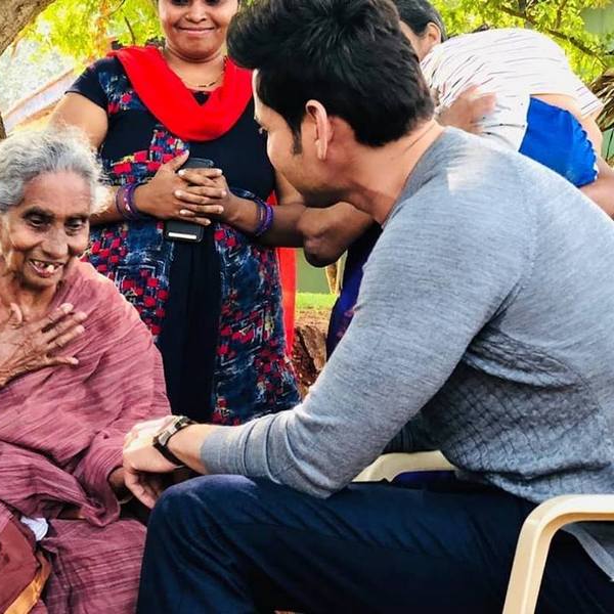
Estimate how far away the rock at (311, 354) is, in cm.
571.1
